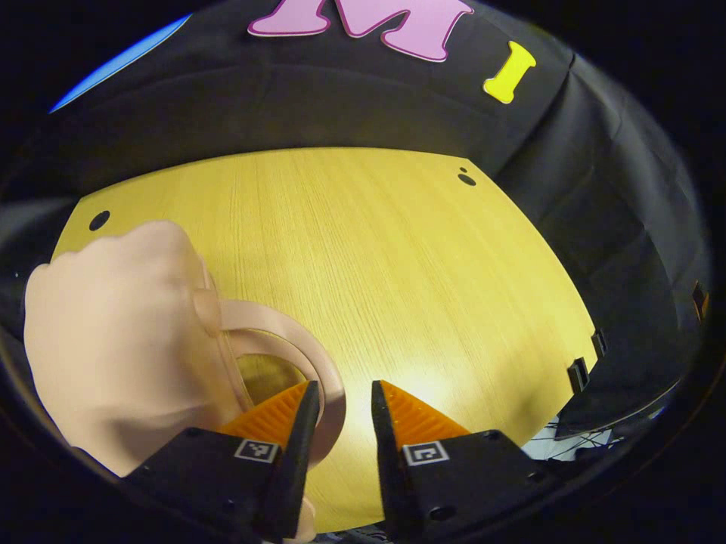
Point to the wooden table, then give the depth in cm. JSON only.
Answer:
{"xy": [395, 249], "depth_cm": 35.8}

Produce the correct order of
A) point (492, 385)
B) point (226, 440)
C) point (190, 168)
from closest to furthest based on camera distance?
point (226, 440) → point (492, 385) → point (190, 168)

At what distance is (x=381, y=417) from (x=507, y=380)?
0.280m

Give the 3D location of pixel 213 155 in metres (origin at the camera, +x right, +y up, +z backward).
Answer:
(-0.279, 0.254, -0.349)

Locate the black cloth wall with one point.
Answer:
(606,227)

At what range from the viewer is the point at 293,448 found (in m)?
0.066

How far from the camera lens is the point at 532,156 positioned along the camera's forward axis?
2.167ft

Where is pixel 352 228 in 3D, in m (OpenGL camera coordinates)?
(-0.016, 0.073, -0.358)

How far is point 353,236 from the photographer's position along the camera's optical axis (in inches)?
13.76

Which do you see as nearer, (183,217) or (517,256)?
(183,217)

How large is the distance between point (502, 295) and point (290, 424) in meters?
0.384

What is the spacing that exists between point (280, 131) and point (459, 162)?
50.8cm

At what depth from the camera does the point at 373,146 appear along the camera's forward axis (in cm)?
49.6

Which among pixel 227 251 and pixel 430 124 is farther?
pixel 430 124

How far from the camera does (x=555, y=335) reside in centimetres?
34.8

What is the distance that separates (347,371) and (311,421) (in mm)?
151

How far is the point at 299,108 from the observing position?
1.078ft

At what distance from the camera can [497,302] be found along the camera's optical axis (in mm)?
349

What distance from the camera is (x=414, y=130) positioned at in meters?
0.469
